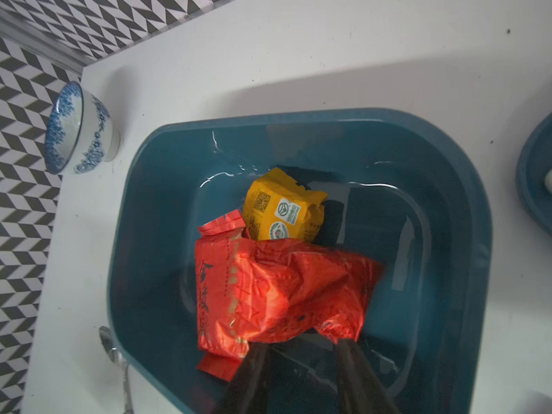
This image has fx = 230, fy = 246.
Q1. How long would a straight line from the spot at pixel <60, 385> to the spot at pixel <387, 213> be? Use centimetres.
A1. 53.7 centimetres

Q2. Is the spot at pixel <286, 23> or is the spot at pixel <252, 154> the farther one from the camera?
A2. The spot at pixel <286, 23>

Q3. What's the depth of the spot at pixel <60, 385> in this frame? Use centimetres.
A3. 36.6 centimetres

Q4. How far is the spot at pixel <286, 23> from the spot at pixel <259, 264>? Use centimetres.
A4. 23.0 centimetres

